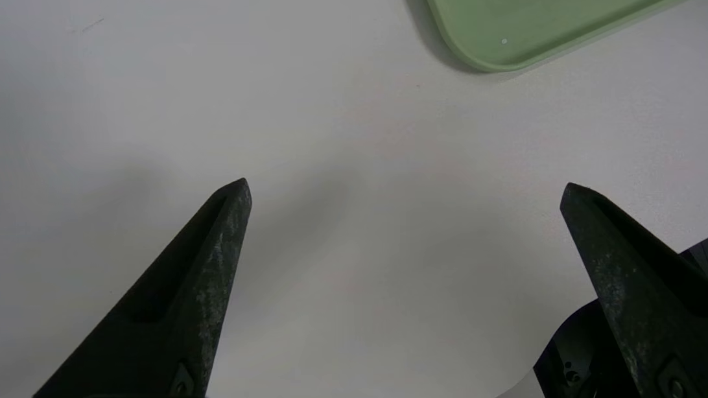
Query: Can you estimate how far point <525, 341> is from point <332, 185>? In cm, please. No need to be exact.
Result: 14
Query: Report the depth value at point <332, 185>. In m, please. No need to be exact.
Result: 0.21
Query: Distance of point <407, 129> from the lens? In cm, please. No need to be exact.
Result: 22
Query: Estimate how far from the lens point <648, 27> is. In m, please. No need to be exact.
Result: 0.23
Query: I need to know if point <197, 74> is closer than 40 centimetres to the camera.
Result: yep
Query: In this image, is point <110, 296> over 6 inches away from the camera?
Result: yep
